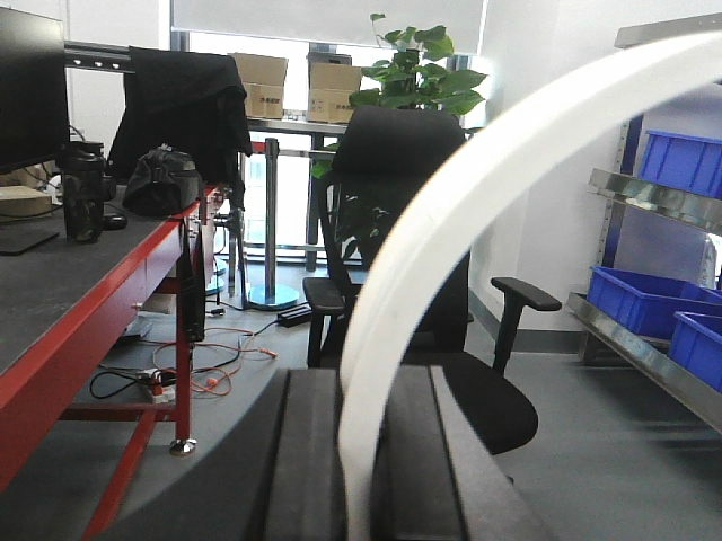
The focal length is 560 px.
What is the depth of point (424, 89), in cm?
274.1
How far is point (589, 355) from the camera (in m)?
2.499
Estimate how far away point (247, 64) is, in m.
2.582
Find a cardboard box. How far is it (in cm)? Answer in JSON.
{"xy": [262, 73], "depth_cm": 260.7}
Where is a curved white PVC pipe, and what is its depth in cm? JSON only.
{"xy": [543, 130], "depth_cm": 7.8}
